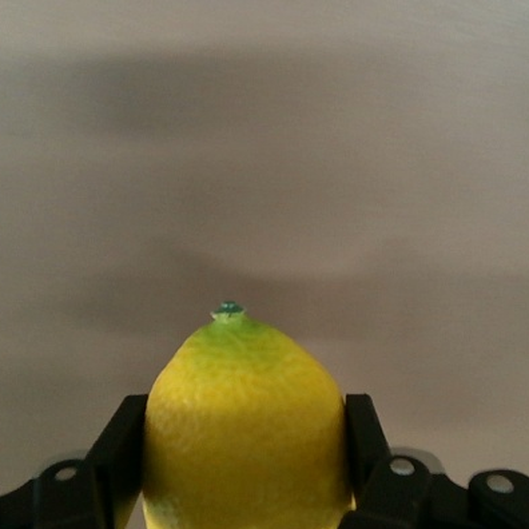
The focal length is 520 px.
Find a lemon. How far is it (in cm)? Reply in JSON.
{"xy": [245, 465], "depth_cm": 12.4}
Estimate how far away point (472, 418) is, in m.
0.24
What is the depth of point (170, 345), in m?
0.25
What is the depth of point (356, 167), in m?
0.21
